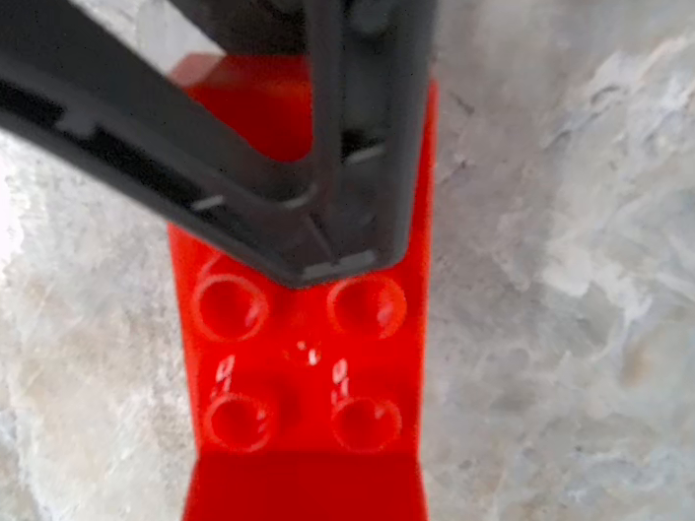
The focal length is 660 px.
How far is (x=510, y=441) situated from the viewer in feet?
0.464

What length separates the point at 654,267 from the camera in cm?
12.4

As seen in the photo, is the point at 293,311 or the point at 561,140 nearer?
the point at 293,311

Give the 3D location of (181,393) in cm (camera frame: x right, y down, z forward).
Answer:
(-3.5, 2.6, 13.6)

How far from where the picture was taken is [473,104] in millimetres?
111

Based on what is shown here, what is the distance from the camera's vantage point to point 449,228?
121 mm

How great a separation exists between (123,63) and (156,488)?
11.4cm

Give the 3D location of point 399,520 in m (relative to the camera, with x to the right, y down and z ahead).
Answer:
(0.006, 0.030, 0.082)

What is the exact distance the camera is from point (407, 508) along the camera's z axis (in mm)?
83

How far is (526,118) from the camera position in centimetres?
11.2

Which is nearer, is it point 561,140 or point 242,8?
point 242,8

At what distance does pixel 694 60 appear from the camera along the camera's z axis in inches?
4.26

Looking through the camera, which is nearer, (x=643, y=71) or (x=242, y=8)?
(x=242, y=8)

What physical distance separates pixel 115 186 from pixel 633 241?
3.73 inches

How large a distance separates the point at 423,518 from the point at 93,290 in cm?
7.7

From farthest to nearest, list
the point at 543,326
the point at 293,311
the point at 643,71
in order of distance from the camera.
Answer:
1. the point at 543,326
2. the point at 643,71
3. the point at 293,311

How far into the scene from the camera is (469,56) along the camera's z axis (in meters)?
0.108

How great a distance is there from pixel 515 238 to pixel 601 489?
6.2 centimetres

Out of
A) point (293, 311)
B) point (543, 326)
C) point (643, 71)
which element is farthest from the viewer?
point (543, 326)

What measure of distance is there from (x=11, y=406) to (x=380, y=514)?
3.67 inches

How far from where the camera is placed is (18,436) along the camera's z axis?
0.141 m

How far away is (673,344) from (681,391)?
0.011 metres

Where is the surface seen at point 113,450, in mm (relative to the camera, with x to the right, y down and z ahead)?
(-51, 38, 143)
